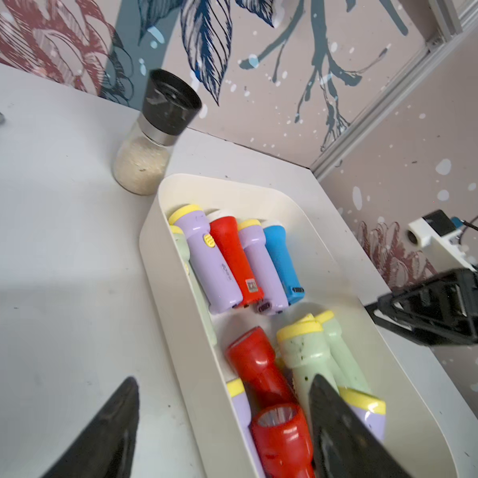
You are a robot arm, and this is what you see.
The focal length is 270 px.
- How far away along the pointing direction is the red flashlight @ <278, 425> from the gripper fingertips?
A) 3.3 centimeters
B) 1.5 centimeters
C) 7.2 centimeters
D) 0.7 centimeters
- C) 7.2 centimeters
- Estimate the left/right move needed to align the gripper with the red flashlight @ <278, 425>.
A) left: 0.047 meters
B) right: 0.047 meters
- B) right: 0.047 meters
